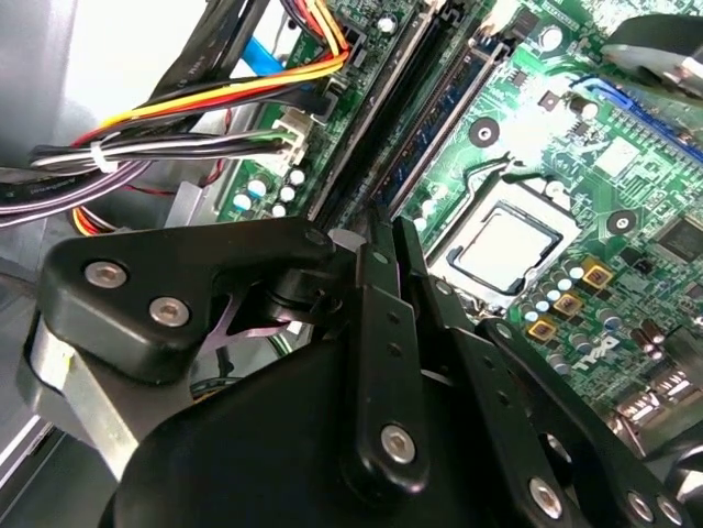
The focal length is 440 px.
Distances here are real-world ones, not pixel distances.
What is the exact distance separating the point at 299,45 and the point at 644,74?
0.381 feet

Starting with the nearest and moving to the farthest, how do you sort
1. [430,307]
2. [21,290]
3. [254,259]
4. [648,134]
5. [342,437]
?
1. [342,437]
2. [254,259]
3. [430,307]
4. [21,290]
5. [648,134]

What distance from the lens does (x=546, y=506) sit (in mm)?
64

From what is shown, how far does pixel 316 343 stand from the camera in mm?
89

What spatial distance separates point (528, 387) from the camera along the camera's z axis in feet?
0.355

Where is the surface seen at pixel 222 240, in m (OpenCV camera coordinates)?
(-0.029, -0.004, 0.097)

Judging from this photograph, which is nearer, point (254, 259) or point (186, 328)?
point (186, 328)

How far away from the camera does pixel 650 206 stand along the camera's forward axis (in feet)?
0.605

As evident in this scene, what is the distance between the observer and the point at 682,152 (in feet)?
0.563

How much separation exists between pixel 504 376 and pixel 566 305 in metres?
0.131

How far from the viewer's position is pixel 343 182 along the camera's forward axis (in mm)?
181

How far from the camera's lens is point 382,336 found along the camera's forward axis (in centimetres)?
8.8

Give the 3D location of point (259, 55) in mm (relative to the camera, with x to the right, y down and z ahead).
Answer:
(-27, -62, 130)

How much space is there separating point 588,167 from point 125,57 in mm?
201

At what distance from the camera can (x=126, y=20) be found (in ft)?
0.587

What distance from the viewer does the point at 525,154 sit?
0.177m

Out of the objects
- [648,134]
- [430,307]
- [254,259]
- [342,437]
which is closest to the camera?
[342,437]

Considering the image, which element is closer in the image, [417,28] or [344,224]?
[417,28]

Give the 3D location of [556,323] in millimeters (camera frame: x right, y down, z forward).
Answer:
(103, 32, 216)

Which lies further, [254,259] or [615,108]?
[615,108]

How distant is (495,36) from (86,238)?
0.441 feet

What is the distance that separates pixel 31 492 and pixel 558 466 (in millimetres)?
220

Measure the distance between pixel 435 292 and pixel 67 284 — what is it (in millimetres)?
93
